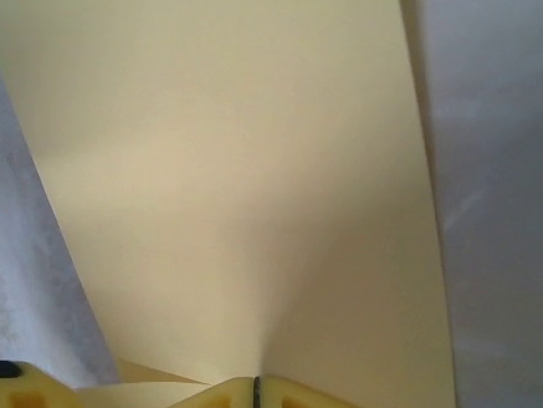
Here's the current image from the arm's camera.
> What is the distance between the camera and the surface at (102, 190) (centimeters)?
12.1 centimeters
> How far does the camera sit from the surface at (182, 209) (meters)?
0.099 meters
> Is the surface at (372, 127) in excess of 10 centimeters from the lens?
no
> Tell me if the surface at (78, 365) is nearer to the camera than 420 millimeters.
yes
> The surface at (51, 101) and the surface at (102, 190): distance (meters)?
0.029 meters
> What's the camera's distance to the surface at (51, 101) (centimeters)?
12.7 centimeters
